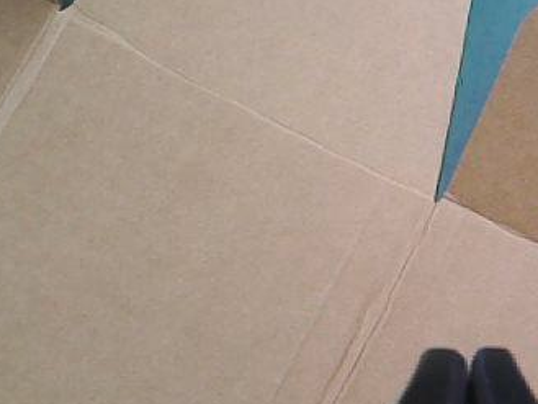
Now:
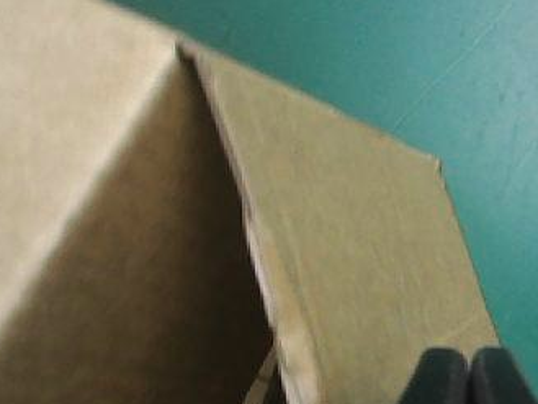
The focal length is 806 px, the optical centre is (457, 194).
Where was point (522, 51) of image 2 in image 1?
out of view
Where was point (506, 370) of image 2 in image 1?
on the gripper
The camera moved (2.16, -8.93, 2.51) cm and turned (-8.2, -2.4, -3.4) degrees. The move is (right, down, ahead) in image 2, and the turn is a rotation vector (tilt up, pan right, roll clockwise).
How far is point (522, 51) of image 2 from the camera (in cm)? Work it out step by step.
In image 1: out of view, so can't triangulate
Depth by eye ≈ 28.6 cm
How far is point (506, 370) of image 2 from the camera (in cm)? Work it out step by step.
In image 1: it moves with the camera, so can't triangulate
Depth by eye ≈ 10.9 cm
